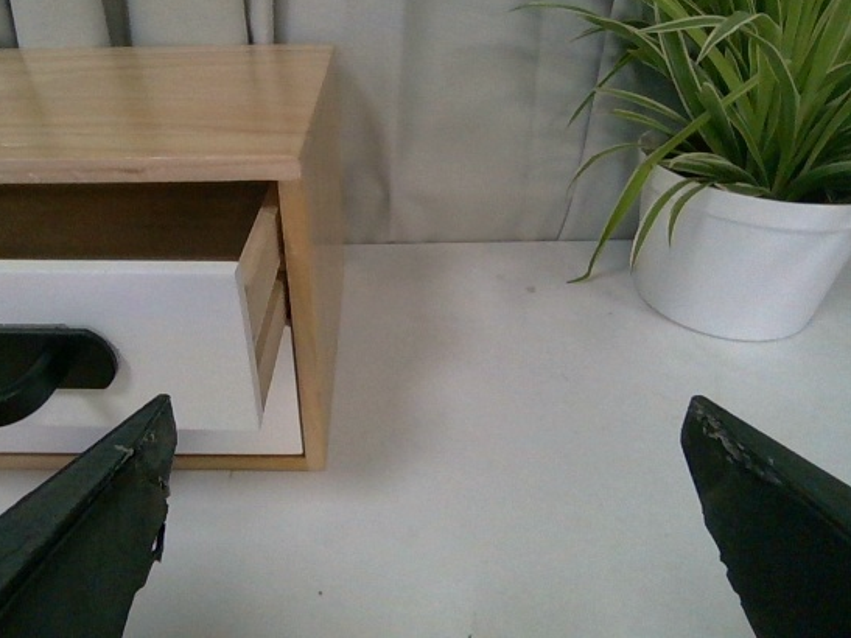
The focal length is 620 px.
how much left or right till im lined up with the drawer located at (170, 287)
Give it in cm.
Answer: left by 7.9 centimeters
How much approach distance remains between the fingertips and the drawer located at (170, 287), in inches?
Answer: 4.6 inches
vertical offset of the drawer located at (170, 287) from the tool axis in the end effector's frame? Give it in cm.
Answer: down by 4.8 centimeters
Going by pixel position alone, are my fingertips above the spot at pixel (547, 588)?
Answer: yes
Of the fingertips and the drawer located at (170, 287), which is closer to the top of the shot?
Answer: the drawer located at (170, 287)
